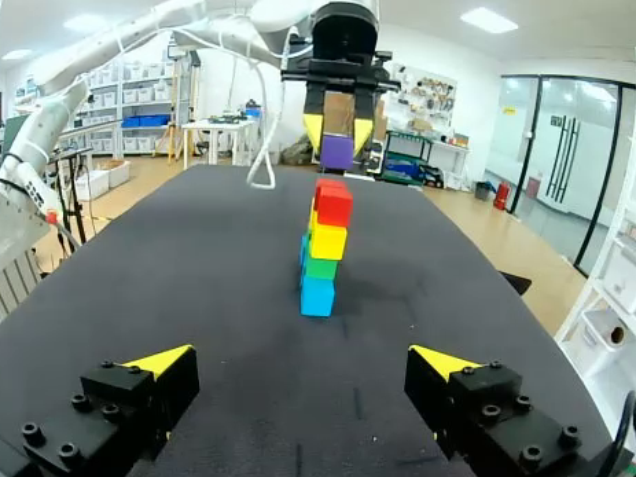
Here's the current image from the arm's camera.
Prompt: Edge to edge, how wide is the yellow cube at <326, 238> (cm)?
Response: Maybe 3.3 centimetres.

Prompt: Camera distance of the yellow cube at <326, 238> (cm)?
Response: That's 27.7 centimetres.

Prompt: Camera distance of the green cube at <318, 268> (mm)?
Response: The camera is 288 millimetres from the green cube at <318, 268>.

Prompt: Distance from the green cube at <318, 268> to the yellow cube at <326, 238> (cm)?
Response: approx 3.3 centimetres

